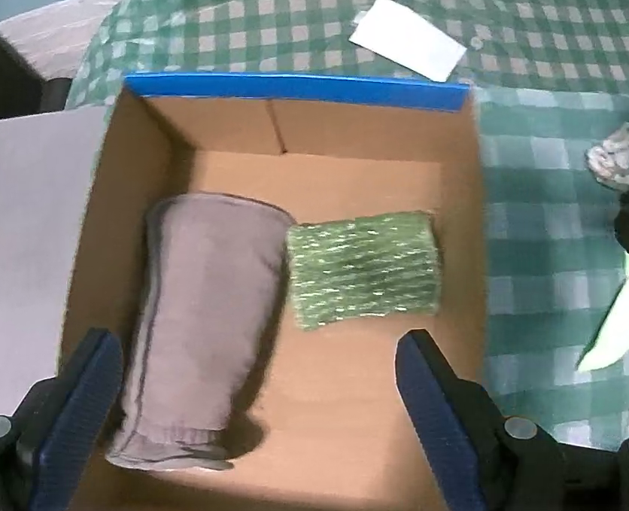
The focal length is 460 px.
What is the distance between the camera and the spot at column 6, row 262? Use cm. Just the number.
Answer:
36.1
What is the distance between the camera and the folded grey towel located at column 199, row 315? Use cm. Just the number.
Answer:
29.5
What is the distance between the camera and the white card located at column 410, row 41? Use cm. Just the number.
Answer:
74.7
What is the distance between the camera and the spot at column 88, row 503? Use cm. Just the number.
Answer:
25.4
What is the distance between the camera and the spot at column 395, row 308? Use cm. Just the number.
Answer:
32.1
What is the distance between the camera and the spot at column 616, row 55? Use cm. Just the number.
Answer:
73.4
